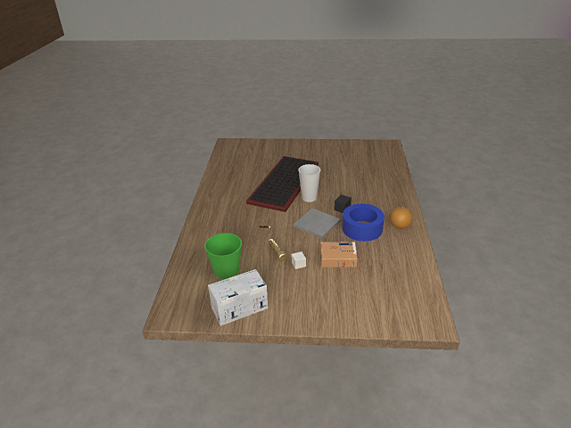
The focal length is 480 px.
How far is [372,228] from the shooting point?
4.217 ft

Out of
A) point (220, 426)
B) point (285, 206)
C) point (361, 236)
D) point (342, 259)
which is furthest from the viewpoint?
point (220, 426)

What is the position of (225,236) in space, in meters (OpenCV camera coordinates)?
(-0.152, 0.057, 1.212)

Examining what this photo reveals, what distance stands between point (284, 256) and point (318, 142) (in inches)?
26.64

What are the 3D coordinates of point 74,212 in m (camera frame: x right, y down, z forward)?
(-1.147, -0.007, 2.616)

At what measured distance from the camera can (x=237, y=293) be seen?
1.05m

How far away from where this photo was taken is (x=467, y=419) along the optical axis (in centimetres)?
158.5

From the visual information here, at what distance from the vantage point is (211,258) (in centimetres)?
115.7

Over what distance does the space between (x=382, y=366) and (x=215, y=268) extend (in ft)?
2.92

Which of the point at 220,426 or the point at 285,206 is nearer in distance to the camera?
the point at 285,206

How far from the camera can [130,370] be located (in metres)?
1.77

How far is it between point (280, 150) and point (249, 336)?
33.72 inches

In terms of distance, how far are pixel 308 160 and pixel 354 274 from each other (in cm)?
56.1

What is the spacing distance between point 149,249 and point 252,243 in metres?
1.19

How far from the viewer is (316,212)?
1409mm

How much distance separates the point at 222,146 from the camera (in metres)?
1.78

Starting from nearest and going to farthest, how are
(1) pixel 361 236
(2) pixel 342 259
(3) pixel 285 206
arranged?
1. (2) pixel 342 259
2. (1) pixel 361 236
3. (3) pixel 285 206

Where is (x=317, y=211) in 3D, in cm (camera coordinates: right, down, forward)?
(9.3, -0.7, 141.2)

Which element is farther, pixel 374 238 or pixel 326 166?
pixel 326 166

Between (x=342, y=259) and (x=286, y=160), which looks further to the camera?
(x=286, y=160)

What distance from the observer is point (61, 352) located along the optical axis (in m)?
1.84

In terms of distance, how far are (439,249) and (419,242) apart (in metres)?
1.07

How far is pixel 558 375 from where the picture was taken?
1.71 meters
